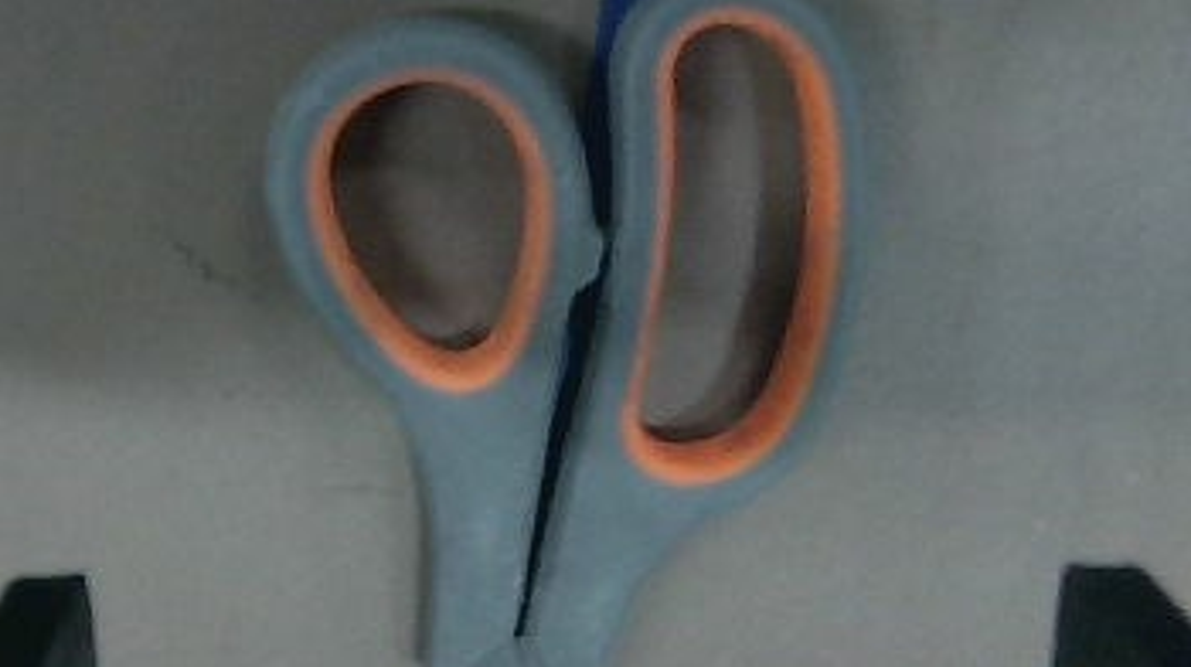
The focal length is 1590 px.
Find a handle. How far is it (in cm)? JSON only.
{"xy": [631, 488], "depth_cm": 21.5}
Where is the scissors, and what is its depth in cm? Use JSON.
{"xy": [518, 631], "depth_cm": 22.2}
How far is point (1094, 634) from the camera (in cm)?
13.4
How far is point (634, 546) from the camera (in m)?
0.219
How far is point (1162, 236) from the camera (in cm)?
21.7
